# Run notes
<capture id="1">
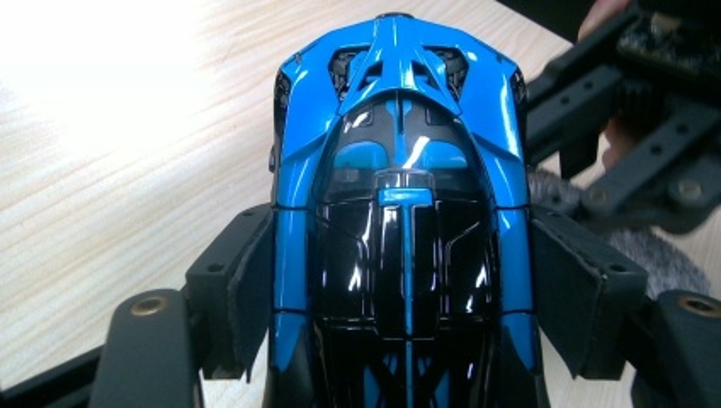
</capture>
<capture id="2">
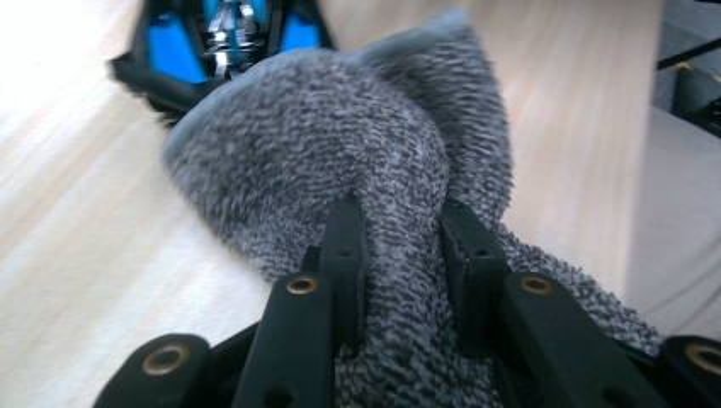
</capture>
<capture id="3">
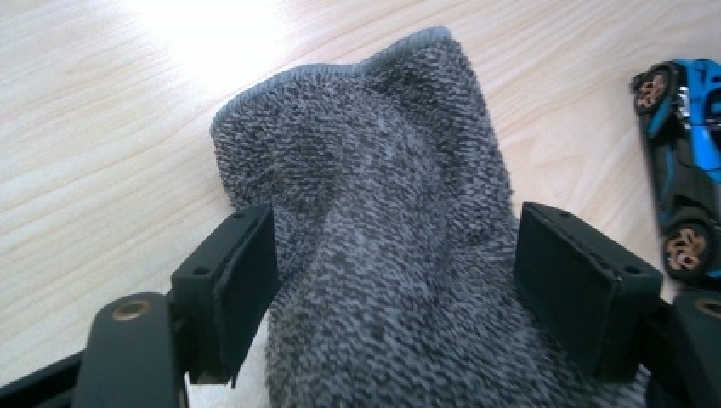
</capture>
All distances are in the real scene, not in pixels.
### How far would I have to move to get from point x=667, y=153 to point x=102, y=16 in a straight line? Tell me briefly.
Just about 0.288 metres.

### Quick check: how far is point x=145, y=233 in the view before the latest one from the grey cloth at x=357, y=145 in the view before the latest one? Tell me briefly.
Approximately 0.081 metres.

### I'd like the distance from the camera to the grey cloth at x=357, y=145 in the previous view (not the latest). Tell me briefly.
About 0.090 metres.

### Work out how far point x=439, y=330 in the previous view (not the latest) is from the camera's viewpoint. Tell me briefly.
Approximately 0.076 metres.

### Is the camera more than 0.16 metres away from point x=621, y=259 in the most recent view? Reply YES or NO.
NO.

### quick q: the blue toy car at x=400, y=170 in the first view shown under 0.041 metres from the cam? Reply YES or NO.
NO.

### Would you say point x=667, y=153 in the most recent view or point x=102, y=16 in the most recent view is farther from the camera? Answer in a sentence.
The more distant is point x=102, y=16 in the most recent view.

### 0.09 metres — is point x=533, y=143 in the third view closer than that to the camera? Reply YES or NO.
NO.

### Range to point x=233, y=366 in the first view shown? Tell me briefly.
It's roughly 0.066 metres from the lens.

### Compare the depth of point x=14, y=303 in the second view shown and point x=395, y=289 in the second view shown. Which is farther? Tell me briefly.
My answer is point x=14, y=303 in the second view shown.

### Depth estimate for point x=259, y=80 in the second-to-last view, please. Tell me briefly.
About 0.090 metres.

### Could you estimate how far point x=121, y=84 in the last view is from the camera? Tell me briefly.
Maybe 0.174 metres.

